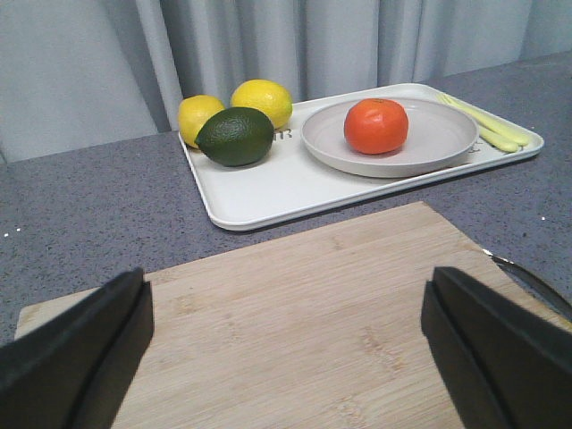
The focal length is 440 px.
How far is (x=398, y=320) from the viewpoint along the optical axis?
0.279m

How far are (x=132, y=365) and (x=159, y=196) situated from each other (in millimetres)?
378

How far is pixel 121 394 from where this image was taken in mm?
94

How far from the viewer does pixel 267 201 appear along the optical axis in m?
0.434

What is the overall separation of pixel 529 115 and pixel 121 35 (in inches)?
21.02

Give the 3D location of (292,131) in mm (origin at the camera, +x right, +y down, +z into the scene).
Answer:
(8, -83, 582)

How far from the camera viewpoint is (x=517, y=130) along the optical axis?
514 mm

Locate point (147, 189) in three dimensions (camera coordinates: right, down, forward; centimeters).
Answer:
(-15.1, -0.6, 47.6)

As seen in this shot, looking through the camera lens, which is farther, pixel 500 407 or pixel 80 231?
pixel 80 231

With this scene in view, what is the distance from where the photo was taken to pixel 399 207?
38.9 centimetres

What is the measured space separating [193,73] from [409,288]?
1.494 feet

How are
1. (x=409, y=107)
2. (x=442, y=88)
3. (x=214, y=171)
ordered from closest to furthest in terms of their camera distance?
(x=214, y=171) → (x=409, y=107) → (x=442, y=88)

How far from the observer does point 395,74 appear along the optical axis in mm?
721

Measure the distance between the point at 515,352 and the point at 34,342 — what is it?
0.079 metres

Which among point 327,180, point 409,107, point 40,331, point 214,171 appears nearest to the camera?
point 40,331

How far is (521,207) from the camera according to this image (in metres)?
0.401

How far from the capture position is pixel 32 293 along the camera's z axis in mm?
345

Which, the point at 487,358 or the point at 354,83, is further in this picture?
the point at 354,83

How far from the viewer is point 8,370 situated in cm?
6.3

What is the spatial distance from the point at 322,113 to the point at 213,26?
18.8 centimetres

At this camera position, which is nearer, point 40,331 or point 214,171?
point 40,331

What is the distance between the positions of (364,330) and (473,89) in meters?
0.532

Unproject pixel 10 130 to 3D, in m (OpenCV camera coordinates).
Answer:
(-0.341, -0.080, 0.545)
